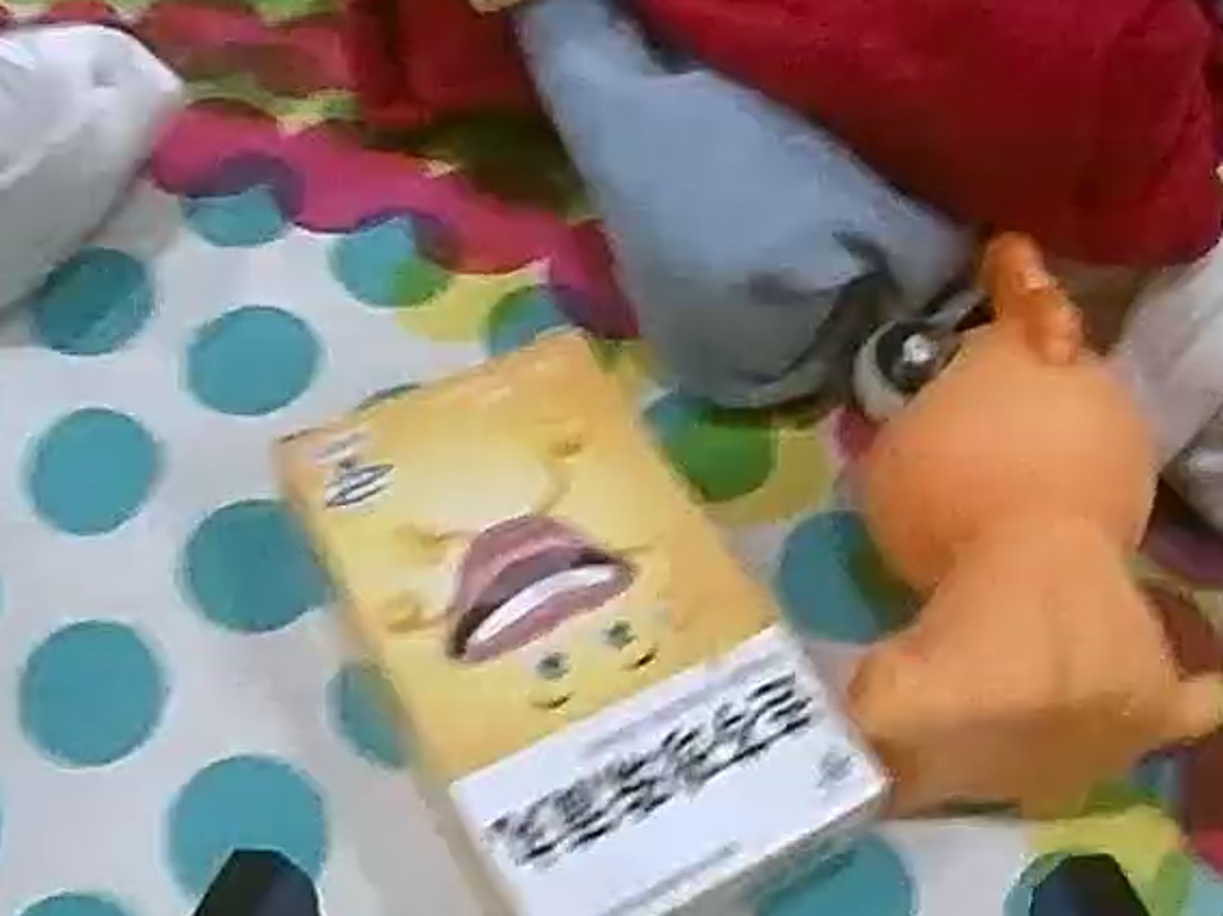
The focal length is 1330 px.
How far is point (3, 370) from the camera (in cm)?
21.7
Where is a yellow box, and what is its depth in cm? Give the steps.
Position in the image: (575, 666)
Endpoints: (400, 731), (731, 548)
Apparent size = sqrt((731 - 400)**2 + (731 - 548)**2) = 378 px
Real size ~ 5.2 cm
Distance = focal length * real size / apparent size = 1330 * 5.2 / 378 = 18.3 cm
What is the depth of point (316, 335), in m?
0.230
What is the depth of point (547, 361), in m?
0.197
